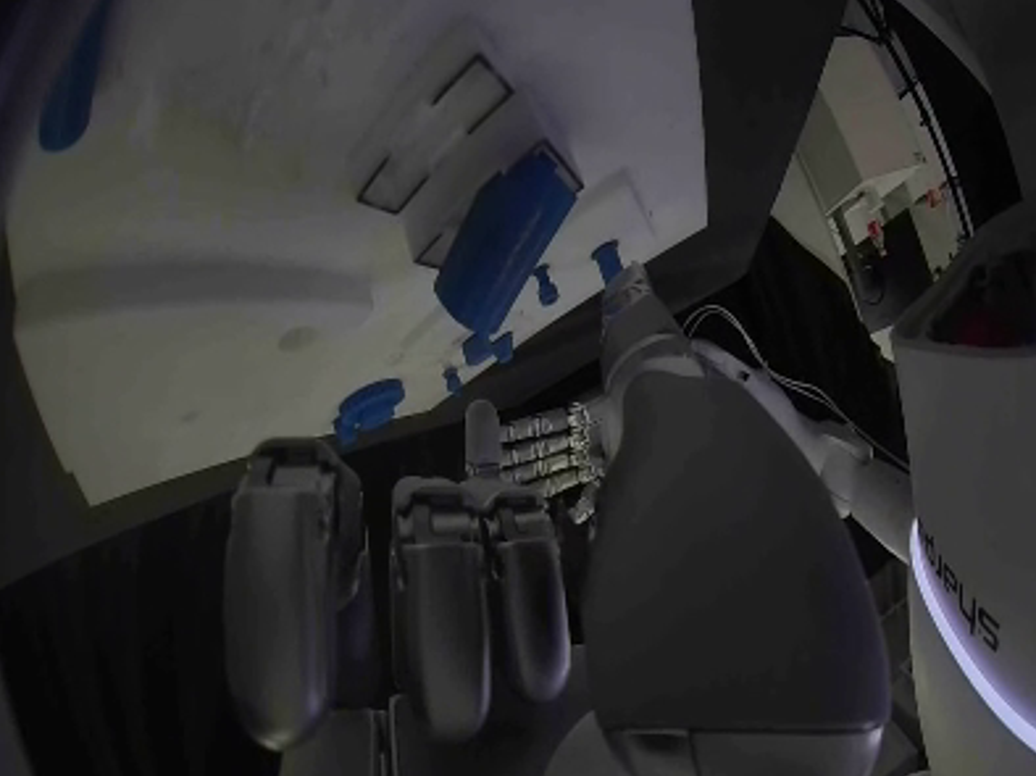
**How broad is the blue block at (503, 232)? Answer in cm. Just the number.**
3.1

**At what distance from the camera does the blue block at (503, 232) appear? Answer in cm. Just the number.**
11.5

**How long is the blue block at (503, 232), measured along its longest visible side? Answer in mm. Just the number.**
62

